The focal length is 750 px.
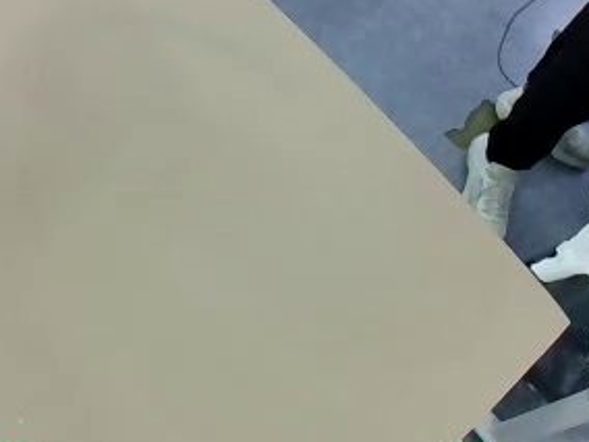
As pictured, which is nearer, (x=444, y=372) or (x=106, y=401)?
(x=106, y=401)

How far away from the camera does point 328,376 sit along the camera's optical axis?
69.2 cm

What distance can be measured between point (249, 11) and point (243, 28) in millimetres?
28

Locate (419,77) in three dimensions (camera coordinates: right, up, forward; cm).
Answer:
(34.3, 38.8, 199.8)

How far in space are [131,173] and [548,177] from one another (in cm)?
149.9

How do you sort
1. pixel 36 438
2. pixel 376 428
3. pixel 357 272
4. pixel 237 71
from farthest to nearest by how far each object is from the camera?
pixel 237 71
pixel 357 272
pixel 376 428
pixel 36 438

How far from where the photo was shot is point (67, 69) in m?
0.771

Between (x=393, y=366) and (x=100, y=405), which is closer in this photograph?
(x=100, y=405)

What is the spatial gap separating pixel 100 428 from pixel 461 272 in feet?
1.287

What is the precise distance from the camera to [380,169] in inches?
31.39

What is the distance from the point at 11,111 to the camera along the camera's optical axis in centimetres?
73.8

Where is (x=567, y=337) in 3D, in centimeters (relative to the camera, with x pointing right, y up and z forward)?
(58.4, -23.8, 151.8)

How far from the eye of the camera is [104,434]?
2.062 feet

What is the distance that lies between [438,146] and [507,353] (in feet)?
4.053

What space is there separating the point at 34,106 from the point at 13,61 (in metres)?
0.066

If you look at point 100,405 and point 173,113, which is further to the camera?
point 173,113

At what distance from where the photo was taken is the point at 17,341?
64.6 centimetres

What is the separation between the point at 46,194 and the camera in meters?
0.709

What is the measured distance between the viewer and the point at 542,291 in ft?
2.551

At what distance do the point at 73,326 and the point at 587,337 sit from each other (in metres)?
1.094

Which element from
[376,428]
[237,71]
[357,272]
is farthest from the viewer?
[237,71]

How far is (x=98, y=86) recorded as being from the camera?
770 mm

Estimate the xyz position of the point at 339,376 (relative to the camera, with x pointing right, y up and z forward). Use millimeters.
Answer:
(43, -145, 694)
